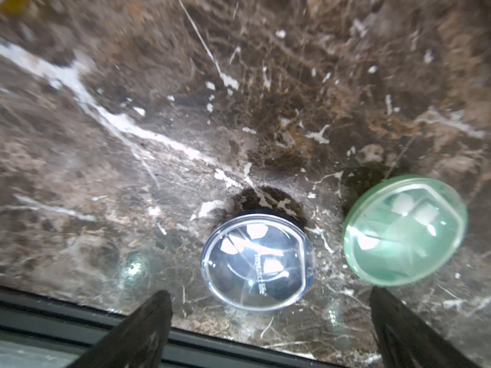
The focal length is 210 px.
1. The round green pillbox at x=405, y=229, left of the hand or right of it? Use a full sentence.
Aligning the TCP with the round green pillbox at x=405, y=229 requires a shift to the right.
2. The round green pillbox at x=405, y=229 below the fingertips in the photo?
No.
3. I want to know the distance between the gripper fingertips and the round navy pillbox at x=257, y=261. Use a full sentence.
Right now, the round navy pillbox at x=257, y=261 is 43 mm from the gripper tips.
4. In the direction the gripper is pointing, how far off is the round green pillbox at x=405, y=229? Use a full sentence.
The axial distance from the jaws to the round green pillbox at x=405, y=229 is 48 mm.
